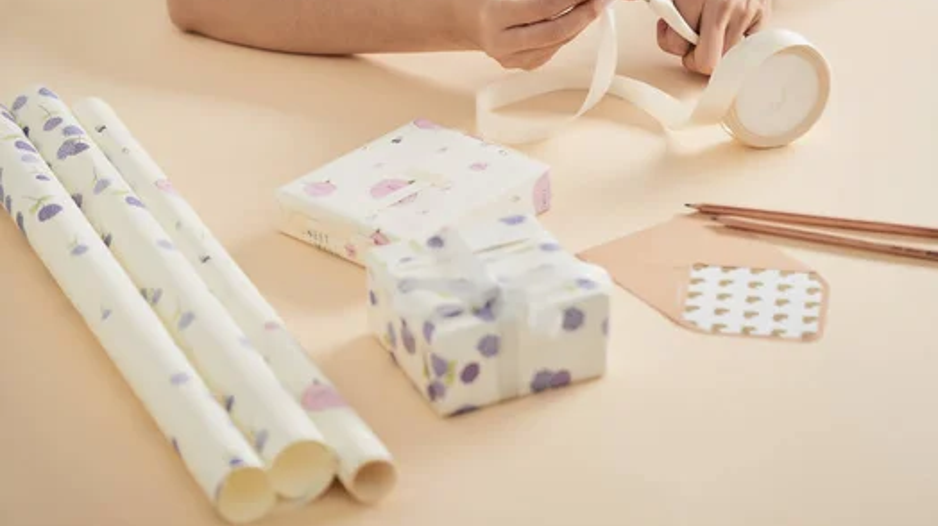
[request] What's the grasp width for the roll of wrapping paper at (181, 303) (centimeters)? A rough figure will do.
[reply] 3 centimeters
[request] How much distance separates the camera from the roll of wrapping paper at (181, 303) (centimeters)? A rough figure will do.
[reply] 110 centimeters
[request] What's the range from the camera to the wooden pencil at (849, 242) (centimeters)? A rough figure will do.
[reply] 122 centimeters
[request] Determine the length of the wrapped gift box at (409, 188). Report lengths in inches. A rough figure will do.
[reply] 7 inches
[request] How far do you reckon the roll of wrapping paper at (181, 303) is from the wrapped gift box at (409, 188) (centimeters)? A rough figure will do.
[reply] 19 centimeters
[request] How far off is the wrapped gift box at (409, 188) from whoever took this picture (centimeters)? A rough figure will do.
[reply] 123 centimeters
